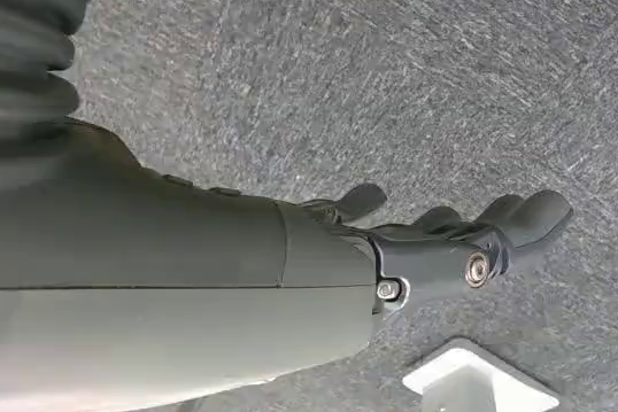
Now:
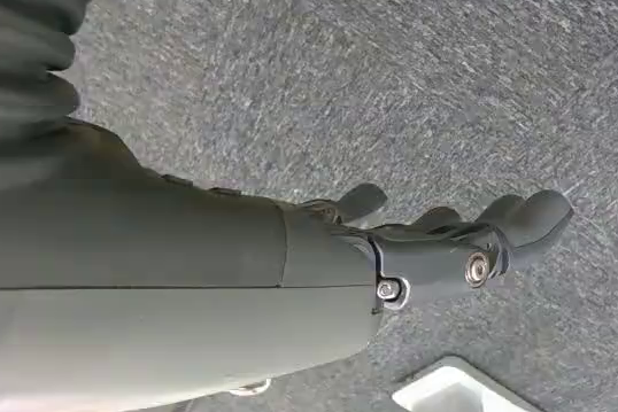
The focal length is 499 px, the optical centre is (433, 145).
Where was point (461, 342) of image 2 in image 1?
[469, 324]
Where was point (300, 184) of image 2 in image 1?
[302, 170]
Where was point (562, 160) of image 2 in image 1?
[565, 134]
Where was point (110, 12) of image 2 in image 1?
[104, 2]
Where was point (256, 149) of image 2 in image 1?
[257, 136]
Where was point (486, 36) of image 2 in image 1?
[484, 11]
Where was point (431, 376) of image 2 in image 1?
[440, 359]
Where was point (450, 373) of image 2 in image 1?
[460, 355]
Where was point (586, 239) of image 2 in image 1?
[591, 215]
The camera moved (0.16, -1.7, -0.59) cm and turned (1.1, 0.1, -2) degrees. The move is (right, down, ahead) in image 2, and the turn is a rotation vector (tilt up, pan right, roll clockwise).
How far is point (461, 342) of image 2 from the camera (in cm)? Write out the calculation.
Match in image 1: (469, 324)
Lens distortion: small
With the camera's turn undone = (469, 324) rotated by (-1.1, -0.1, 2) degrees = (462, 336)
Shift in y = 336 − 342 = -6 px, too small to triangulate
Depth ≈ 103.8 cm
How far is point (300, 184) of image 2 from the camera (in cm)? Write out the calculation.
Match in image 1: (302, 170)
Lens distortion: small
With the camera's turn undone = (302, 170) rotated by (-1.1, -0.1, 2) degrees = (300, 175)
Shift in y = 175 − 184 = -9 px, too small to triangulate
Depth ≈ 90.5 cm
